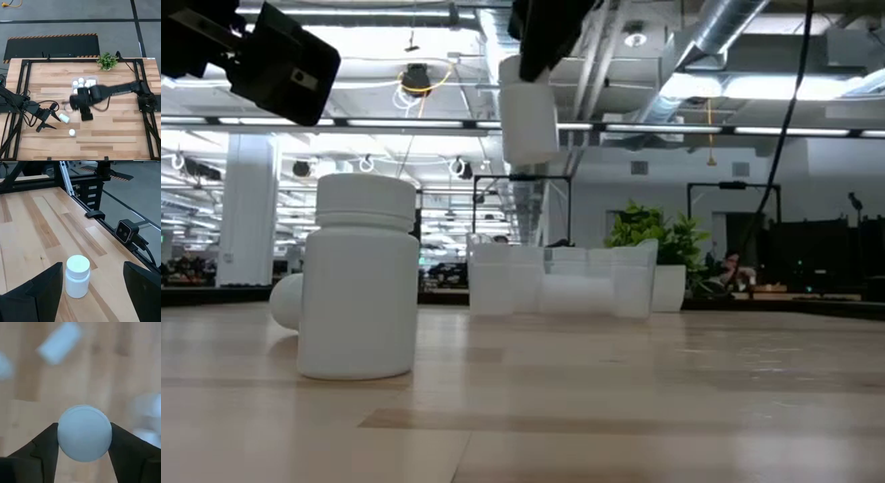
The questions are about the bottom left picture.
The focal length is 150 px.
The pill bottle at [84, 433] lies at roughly 0.091 m from the camera.
